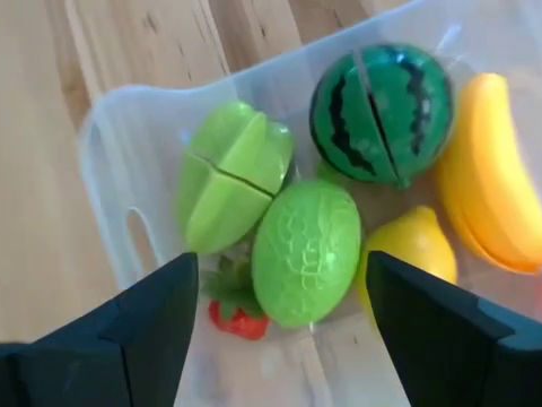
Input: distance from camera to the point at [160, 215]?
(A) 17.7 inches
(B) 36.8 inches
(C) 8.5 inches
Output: (C) 8.5 inches
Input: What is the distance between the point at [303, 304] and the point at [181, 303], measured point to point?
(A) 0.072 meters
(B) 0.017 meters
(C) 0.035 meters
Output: (A) 0.072 meters
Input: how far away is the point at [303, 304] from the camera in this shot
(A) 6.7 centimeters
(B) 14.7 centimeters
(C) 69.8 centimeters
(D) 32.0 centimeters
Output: (B) 14.7 centimeters
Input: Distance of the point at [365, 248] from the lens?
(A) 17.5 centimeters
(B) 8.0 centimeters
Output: (A) 17.5 centimeters
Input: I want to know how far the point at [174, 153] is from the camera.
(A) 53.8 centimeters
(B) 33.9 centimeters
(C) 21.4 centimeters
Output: (C) 21.4 centimeters
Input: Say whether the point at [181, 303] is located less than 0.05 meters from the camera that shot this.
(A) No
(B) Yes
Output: (A) No
